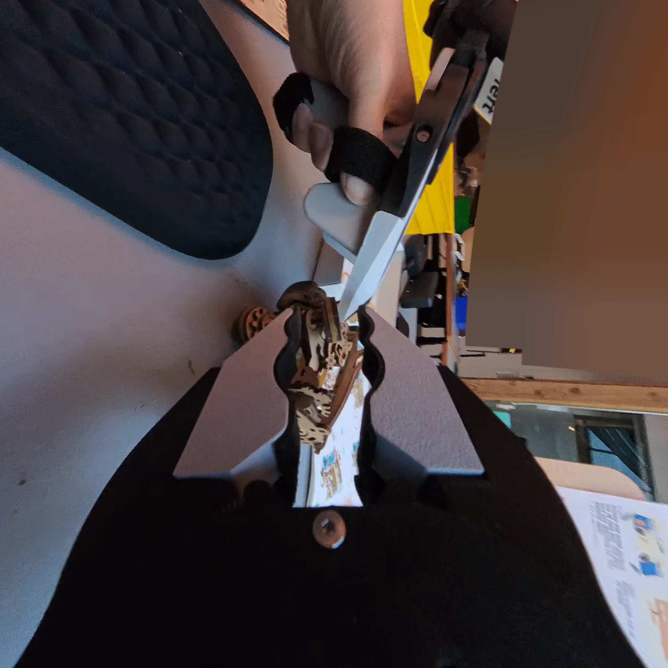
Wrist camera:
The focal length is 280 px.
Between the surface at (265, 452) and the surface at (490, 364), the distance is 448.9 cm.
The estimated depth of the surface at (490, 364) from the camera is 395.1 cm.
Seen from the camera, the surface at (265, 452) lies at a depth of 6.8 cm.
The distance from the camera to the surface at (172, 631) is 4.0 cm.
